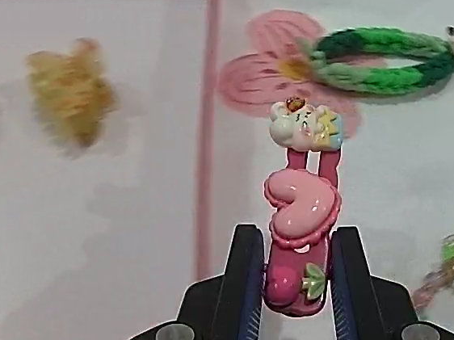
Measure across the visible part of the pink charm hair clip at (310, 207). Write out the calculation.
Actual size ~ 1.7 cm
Opposite edges: (273, 206), (339, 208)
Apparent size = sqrt((339 - 273)**2 + (208 - 206)**2) = 66 px
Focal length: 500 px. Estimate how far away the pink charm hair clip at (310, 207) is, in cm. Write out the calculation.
Distance from the camera = focal length * actual size / apparent size = 500 * 1.7 / 66 = 12.9 cm
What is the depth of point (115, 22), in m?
0.244
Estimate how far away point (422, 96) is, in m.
0.245
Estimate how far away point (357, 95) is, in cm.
23.8
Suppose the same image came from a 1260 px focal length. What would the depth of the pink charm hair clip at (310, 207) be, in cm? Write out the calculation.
Distance from the camera = focal length * actual size / apparent size = 1260 * 1.7 / 66 = 32.5 cm
